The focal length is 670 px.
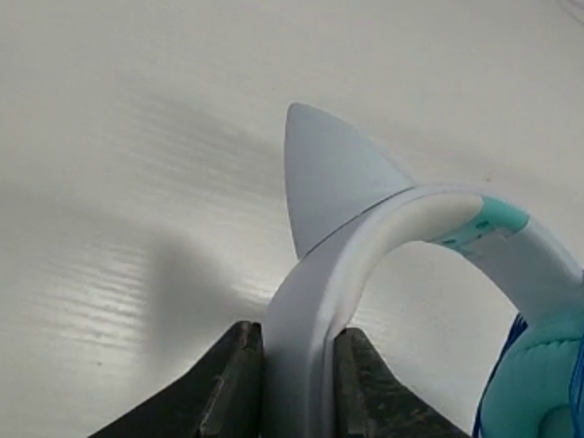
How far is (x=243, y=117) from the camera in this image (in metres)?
0.289

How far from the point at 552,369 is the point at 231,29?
0.196m

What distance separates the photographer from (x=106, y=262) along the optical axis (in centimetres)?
24.1

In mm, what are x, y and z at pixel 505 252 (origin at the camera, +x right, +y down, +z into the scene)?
(71, 11, 218)

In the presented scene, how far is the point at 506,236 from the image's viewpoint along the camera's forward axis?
21.4cm

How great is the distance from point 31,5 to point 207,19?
7.2cm

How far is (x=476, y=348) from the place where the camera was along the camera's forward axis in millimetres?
302

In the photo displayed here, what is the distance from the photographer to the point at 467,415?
287mm

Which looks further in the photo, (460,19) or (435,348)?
(460,19)

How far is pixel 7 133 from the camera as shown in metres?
0.242

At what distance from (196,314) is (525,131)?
0.732ft

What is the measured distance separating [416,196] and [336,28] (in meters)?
0.176

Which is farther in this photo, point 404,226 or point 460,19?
point 460,19

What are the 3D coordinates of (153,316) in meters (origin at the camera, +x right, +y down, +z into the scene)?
(-0.050, 0.036, 0.242)

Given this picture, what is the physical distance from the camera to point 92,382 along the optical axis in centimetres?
22.4

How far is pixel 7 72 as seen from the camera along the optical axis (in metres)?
0.250

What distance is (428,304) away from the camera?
0.299 metres

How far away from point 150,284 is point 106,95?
7.6cm

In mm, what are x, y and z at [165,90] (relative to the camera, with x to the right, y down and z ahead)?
(-51, -52, 276)

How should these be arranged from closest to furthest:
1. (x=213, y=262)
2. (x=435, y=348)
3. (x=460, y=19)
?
(x=213, y=262), (x=435, y=348), (x=460, y=19)

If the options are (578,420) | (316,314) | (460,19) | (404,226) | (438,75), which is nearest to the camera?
(316,314)

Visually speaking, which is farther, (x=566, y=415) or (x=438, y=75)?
(x=438, y=75)

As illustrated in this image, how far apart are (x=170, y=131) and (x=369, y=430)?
0.206 meters
